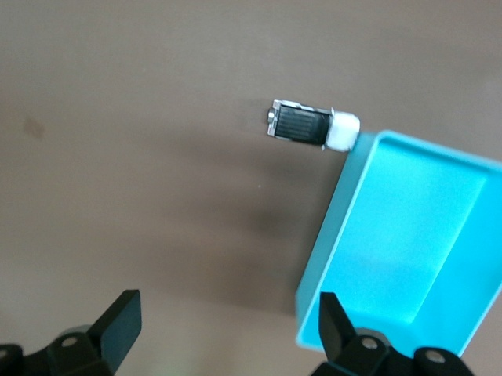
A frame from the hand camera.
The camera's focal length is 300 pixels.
how far is the hand from the turquoise bin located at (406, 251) at the finger tips
(Unit: inches) Round it. 17
